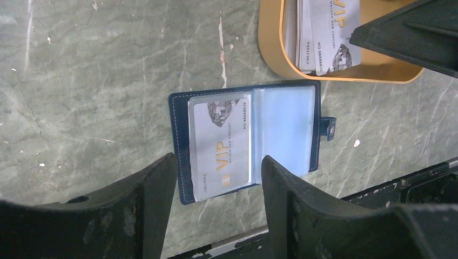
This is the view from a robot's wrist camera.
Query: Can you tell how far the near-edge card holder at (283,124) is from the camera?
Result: 22.9 cm
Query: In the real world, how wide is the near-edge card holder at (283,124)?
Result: 9.8 cm
